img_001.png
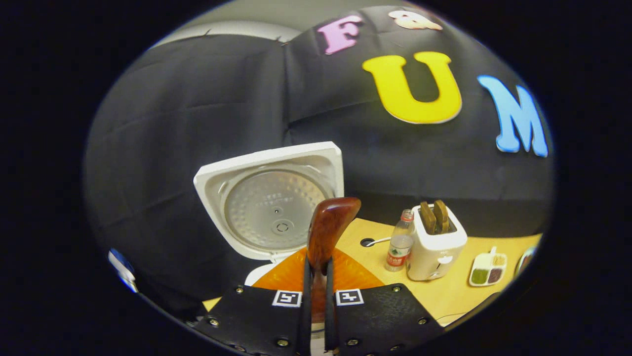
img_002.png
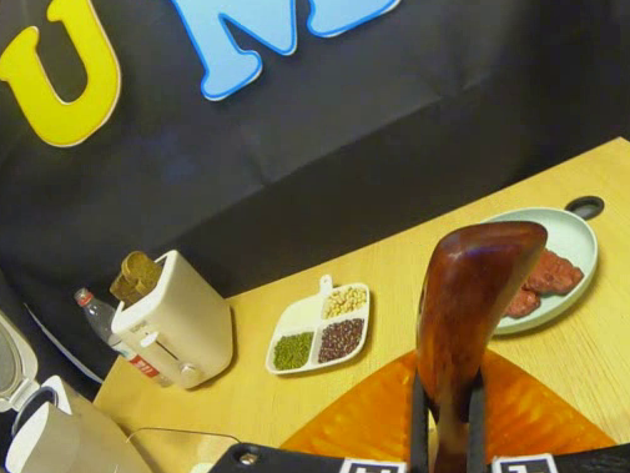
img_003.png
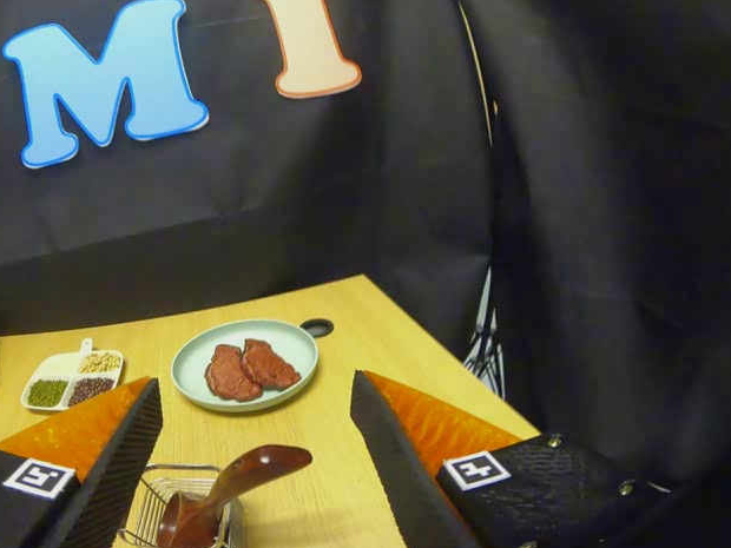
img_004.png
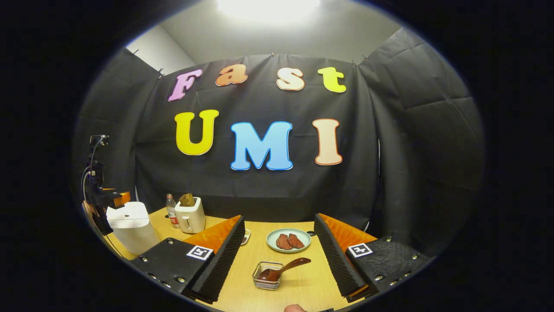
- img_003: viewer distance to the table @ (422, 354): 49 cm
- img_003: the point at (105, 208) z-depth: 51 cm
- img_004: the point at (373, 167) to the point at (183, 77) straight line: 158 cm
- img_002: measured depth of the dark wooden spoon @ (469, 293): 9 cm
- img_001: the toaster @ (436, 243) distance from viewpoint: 25 cm
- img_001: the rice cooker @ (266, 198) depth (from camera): 24 cm
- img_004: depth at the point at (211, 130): 76 cm
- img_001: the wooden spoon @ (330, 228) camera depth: 9 cm
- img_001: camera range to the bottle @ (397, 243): 34 cm
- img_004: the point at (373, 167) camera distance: 71 cm
